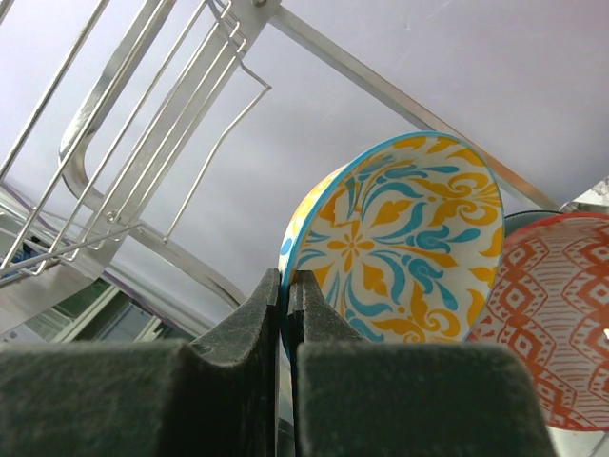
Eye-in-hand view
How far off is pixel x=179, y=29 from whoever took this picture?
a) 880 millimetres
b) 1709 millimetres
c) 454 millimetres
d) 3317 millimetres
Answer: c
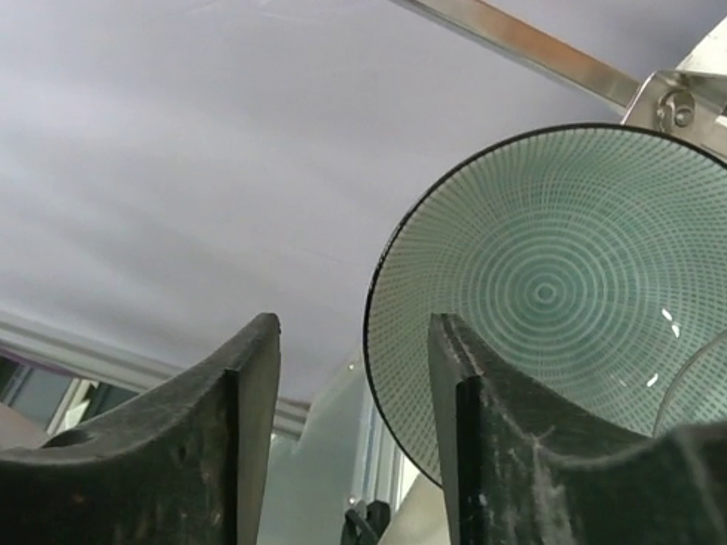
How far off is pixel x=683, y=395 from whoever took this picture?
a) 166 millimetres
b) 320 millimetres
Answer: a
